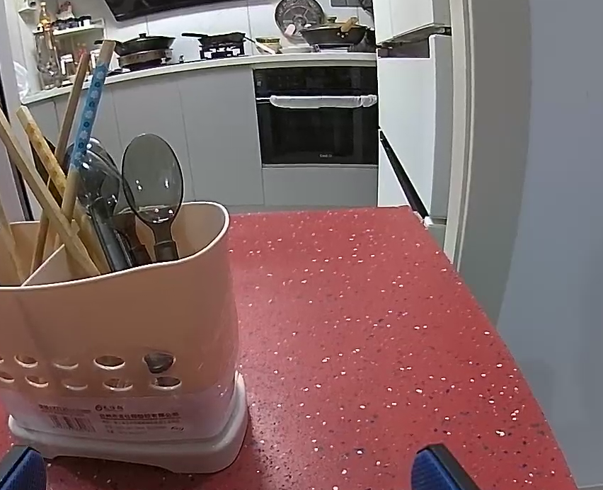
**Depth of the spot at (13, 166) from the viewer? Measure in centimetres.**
56.7 cm

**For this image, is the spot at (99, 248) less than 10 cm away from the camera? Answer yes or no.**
no

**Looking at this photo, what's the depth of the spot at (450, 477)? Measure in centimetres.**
8.9 cm

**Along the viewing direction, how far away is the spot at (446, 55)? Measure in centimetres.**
52.9 cm

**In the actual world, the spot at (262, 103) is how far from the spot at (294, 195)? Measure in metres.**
0.454 m

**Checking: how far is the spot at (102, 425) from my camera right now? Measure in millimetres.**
200 mm

